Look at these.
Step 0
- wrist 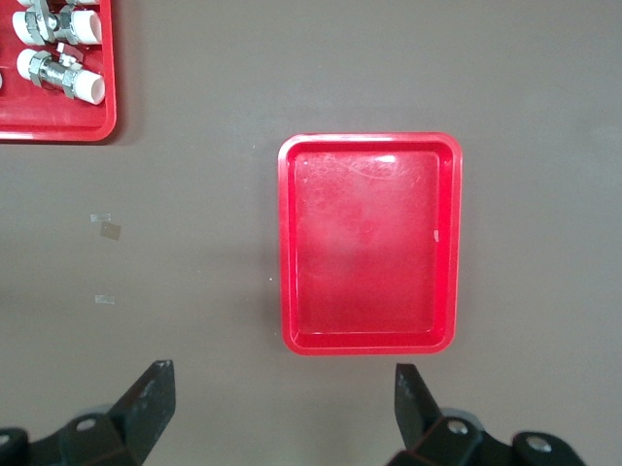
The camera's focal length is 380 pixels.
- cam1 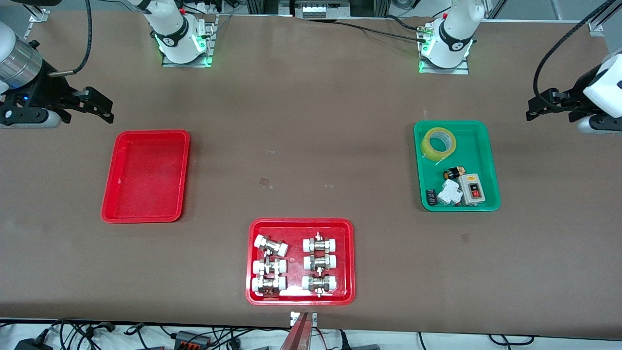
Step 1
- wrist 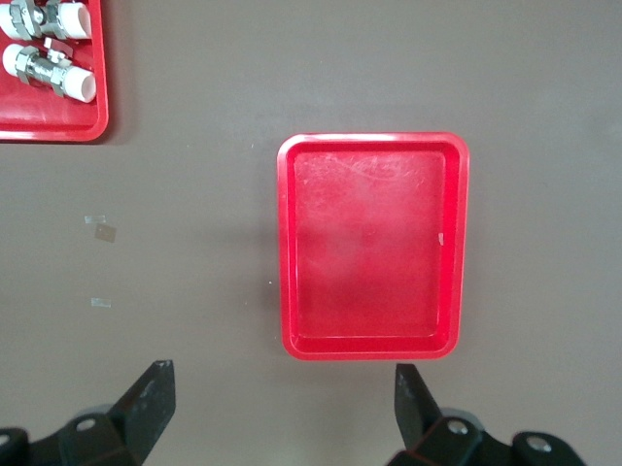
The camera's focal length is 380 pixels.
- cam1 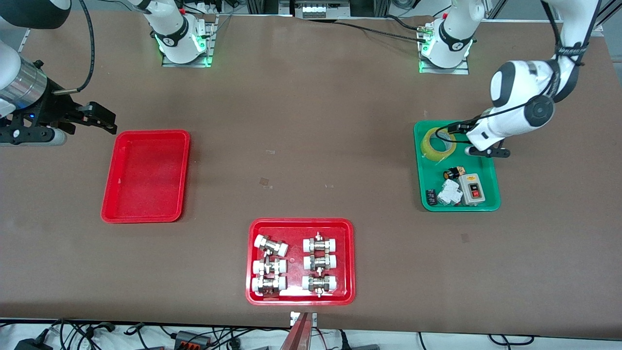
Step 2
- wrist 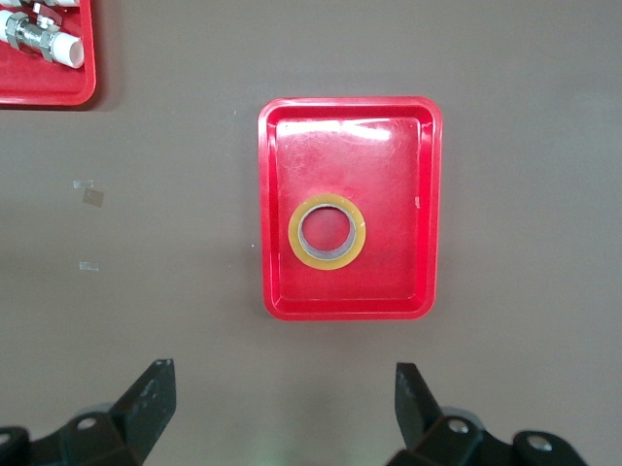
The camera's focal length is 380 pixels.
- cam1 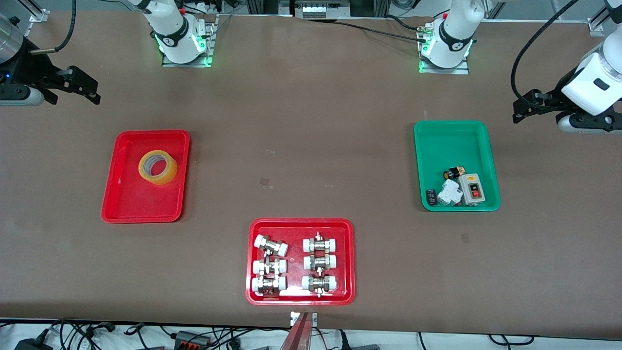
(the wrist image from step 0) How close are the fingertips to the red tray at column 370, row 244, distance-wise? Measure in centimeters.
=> 43.2 cm
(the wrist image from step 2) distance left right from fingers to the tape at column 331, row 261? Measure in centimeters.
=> right 4.0 cm
